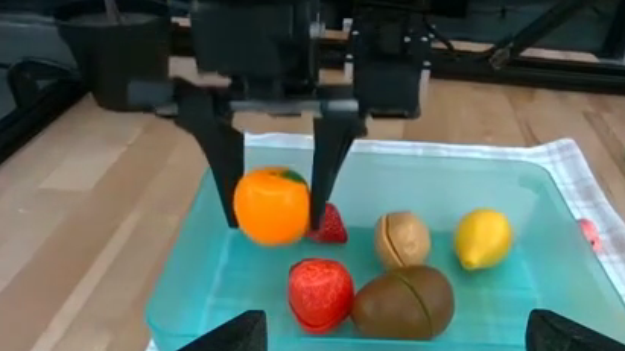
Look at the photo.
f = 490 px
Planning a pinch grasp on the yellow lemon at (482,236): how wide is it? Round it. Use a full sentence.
The real width of the yellow lemon at (482,236) is roughly 4 cm.

